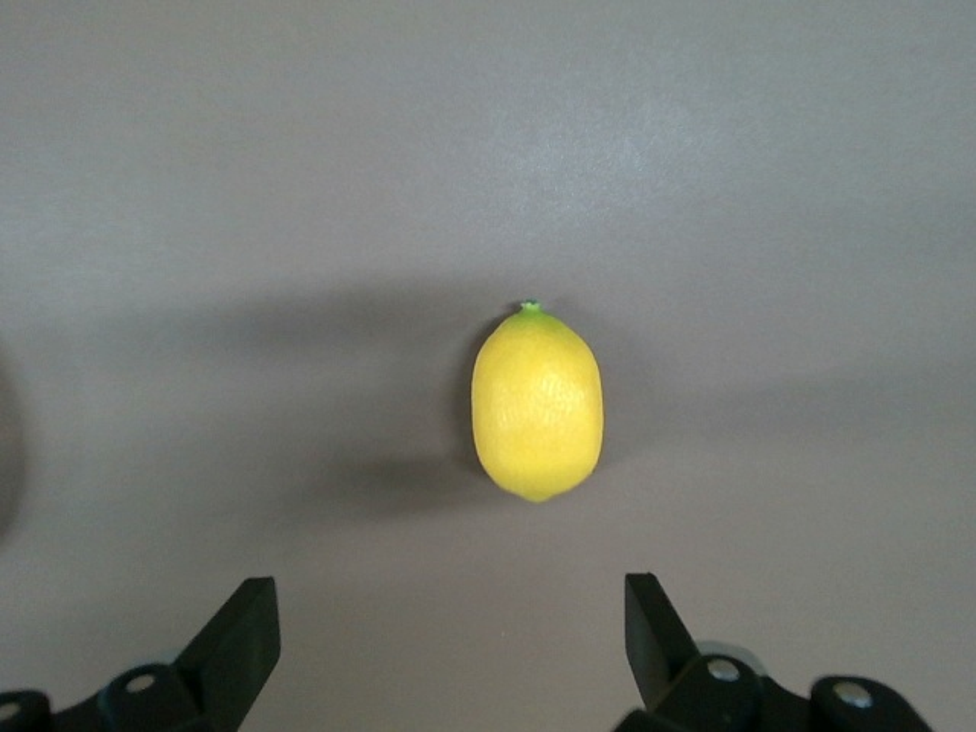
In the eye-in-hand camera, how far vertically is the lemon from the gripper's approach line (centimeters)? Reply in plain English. In the wrist view, the vertical jog that puts the tool tip in line with the lemon is 3.9 cm up.
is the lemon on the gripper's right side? yes
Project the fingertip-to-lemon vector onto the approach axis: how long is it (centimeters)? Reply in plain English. Only counting the approach direction, the lemon is forward of the fingertip plane by 9.4 cm.
